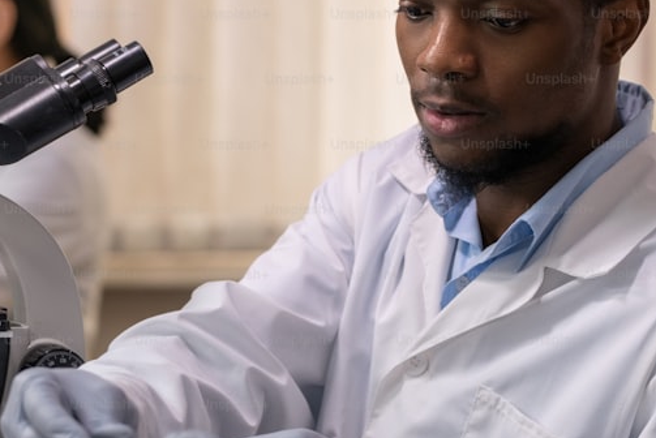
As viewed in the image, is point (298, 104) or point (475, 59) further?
point (298, 104)

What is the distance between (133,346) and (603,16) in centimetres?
55

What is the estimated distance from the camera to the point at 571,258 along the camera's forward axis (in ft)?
4.44

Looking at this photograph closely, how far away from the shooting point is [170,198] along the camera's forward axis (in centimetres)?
343

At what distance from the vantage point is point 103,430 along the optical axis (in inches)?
45.9

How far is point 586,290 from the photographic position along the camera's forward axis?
4.40 feet

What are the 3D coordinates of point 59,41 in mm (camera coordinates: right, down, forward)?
(-551, -365, 3000)

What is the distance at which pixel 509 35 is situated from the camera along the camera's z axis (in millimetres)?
1333

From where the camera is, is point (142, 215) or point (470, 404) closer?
point (470, 404)

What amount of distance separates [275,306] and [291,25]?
1984mm

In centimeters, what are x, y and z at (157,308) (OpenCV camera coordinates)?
(-41, 21, 350)

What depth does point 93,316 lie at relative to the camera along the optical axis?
9.90 ft

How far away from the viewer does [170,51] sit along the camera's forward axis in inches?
134

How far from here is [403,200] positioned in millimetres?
1612

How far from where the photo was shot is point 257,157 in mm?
3488

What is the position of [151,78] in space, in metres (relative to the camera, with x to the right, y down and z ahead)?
(-0.40, -0.32, 3.34)

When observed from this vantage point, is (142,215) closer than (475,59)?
No

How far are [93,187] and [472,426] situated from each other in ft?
5.34

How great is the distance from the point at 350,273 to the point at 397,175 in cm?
12

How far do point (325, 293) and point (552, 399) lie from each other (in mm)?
374

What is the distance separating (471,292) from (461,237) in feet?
0.39
